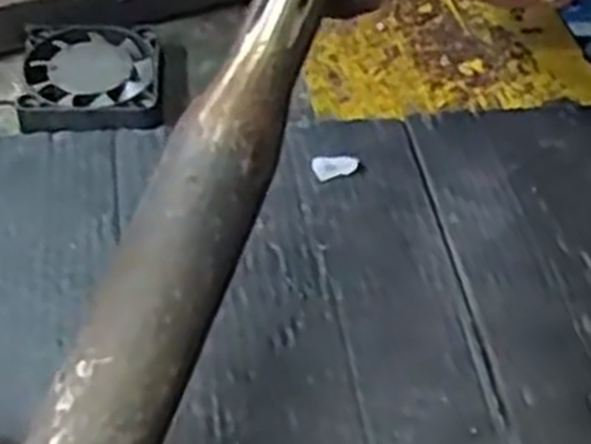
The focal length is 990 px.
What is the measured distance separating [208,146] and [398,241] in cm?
9.8

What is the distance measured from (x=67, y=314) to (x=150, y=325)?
0.083 meters

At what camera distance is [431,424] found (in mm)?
224

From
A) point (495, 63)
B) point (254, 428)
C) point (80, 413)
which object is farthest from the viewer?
point (495, 63)

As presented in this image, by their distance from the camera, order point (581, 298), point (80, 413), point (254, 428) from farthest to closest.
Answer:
point (581, 298) → point (254, 428) → point (80, 413)

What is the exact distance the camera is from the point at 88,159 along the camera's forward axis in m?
0.272

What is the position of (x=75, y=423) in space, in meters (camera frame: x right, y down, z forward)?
(-0.034, 0.031, 0.155)

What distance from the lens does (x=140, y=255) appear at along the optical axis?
0.538ft

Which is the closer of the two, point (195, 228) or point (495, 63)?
point (195, 228)

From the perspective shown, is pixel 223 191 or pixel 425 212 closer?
pixel 223 191

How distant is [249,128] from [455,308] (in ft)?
0.302

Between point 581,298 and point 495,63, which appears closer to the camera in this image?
point 581,298

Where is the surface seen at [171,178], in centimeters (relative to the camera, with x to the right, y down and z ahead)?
(-2.2, -0.8, 17.0)

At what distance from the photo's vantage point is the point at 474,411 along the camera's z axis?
0.227 m

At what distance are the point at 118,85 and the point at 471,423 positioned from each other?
0.452 feet

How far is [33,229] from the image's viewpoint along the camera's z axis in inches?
9.96

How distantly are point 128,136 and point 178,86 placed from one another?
3.1 centimetres

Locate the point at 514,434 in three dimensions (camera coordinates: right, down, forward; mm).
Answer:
(48, 46, 223)

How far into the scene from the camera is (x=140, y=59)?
0.963ft

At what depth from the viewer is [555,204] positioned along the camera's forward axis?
0.267 metres

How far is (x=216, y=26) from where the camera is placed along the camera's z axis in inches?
12.71

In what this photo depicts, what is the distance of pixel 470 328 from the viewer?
0.240 m

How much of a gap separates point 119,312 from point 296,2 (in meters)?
0.068
